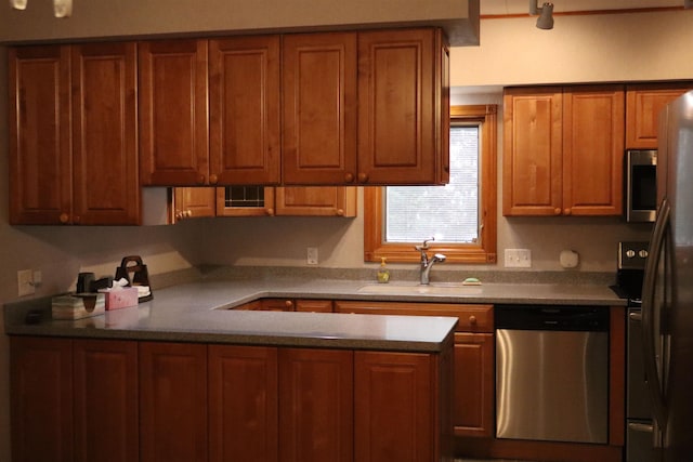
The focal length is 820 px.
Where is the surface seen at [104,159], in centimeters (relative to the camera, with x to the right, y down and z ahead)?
(-111, -33, 375)

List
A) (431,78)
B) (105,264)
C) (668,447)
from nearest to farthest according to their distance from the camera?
1. (668,447)
2. (431,78)
3. (105,264)

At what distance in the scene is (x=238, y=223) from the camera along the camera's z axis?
569cm

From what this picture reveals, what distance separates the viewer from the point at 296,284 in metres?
5.25

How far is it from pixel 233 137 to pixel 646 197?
8.24 ft

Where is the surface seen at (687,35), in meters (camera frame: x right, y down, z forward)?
(1.94, -1.12, 4.64)

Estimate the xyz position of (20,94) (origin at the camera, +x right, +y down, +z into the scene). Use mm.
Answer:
(-1507, -630, 3764)

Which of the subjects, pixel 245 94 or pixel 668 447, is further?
pixel 245 94

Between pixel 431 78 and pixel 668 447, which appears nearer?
pixel 668 447

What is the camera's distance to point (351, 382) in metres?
3.30

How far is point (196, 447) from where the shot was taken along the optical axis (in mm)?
3453

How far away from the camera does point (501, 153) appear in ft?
17.4

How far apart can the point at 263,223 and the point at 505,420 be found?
82.9 inches

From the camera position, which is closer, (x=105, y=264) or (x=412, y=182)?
(x=412, y=182)

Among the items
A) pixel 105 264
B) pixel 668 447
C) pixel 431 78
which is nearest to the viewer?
pixel 668 447

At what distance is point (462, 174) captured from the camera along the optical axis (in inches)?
212

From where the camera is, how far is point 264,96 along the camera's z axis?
357 cm

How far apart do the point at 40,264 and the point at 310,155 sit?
1428 millimetres

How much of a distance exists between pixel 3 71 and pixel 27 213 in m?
0.67

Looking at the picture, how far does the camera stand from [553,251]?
17.1 feet

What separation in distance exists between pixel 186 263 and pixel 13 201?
185 cm

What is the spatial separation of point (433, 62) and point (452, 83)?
1513 mm

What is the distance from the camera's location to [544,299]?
4.54 meters
